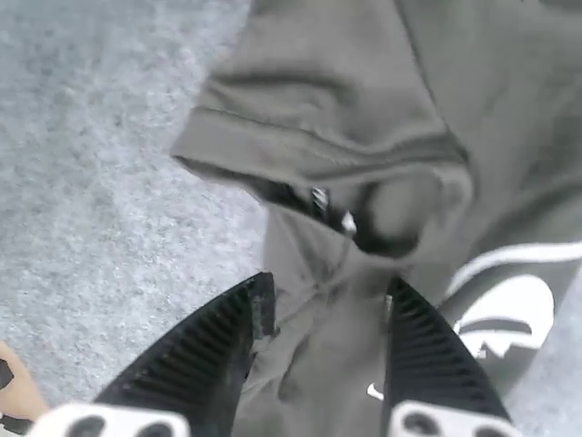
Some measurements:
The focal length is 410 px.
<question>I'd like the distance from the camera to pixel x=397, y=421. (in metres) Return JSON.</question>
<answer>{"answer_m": 0.073}</answer>
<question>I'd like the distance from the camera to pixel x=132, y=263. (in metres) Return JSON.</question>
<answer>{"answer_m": 0.184}</answer>
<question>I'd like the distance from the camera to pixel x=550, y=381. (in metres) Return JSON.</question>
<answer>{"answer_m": 0.204}</answer>
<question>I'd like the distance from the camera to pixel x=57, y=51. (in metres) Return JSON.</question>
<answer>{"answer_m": 0.141}</answer>
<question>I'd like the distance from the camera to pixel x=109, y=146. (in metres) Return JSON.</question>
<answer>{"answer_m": 0.158}</answer>
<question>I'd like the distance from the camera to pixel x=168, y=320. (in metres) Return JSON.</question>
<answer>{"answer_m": 0.199}</answer>
